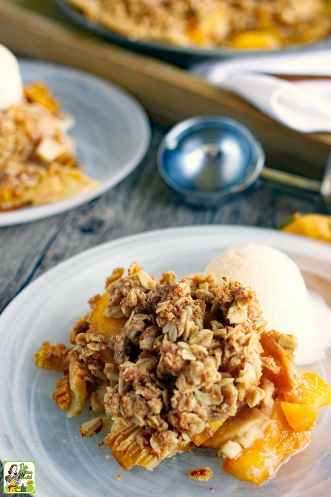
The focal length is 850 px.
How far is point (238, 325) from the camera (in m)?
0.34
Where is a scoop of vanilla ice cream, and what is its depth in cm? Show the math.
Pixel: (269, 287)
Edges: (232, 247), (309, 328)
Span in pixels = √((309 − 232)² + (328 − 247)²) = 112 px
True span ≈ 5.1 cm
Depth = focal length × true span ÷ span in pixels = 850 × 5.1 ÷ 112 = 38.7 cm
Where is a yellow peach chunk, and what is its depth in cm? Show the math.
Pixel: (103, 319)
Edges: (94, 297), (113, 334)
Span in pixels = √((113 − 94)² + (334 − 297)²) = 42 px
True span ≈ 1.8 cm
Depth = focal length × true span ÷ span in pixels = 850 × 1.8 ÷ 42 = 36.4 cm
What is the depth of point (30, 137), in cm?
51.5
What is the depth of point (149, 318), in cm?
34.8
